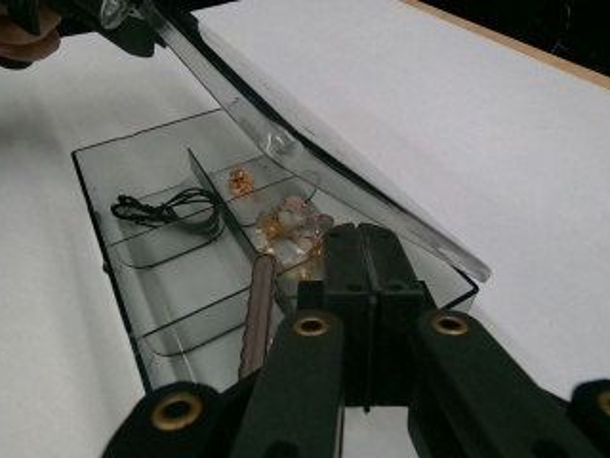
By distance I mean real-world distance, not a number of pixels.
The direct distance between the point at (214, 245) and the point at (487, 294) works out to 0.15 m.
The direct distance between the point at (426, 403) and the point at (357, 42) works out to 0.43 m.
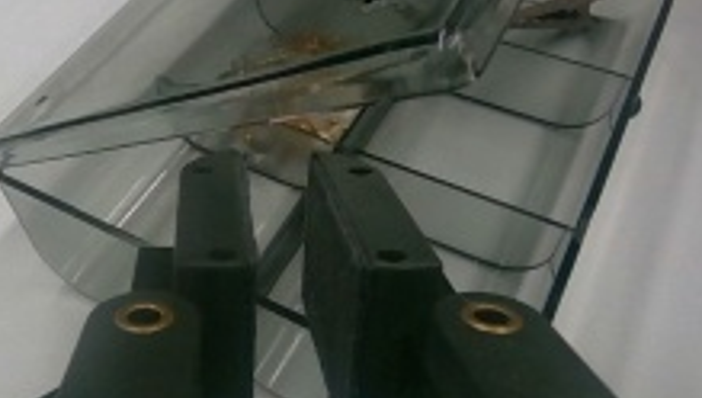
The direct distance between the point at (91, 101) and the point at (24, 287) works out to 0.06 m.
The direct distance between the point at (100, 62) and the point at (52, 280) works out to 0.06 m.
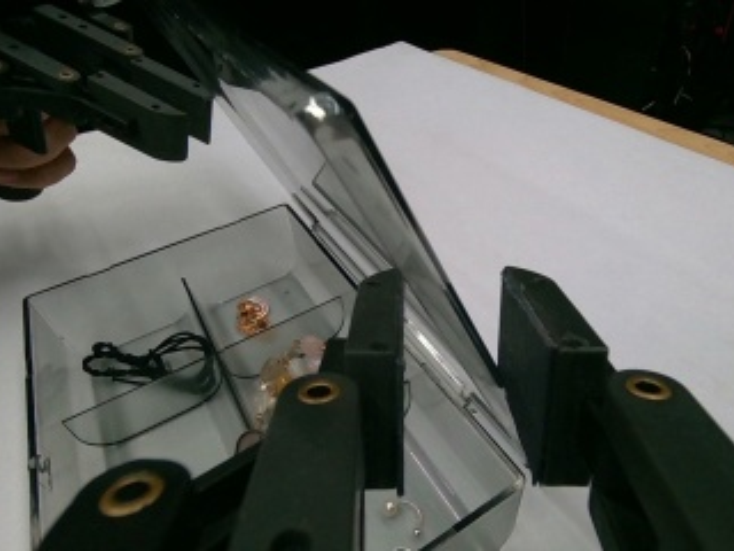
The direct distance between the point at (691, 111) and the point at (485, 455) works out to 1.86 m.
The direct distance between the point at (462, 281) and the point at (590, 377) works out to 0.20 m.
